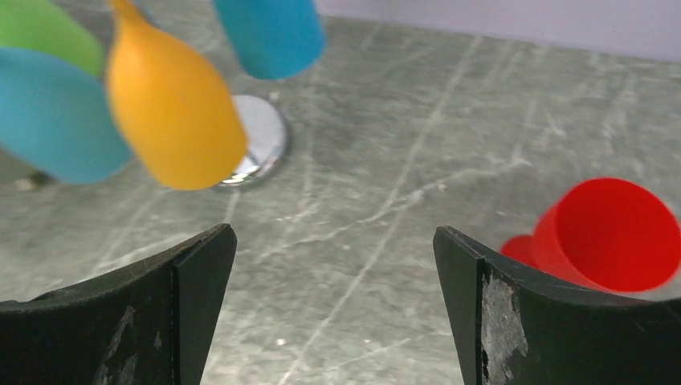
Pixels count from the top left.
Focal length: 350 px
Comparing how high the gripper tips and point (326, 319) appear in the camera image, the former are higher.
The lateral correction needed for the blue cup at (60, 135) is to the left.
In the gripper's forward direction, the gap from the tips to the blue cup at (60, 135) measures 4.1 in.
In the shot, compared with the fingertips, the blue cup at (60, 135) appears higher.
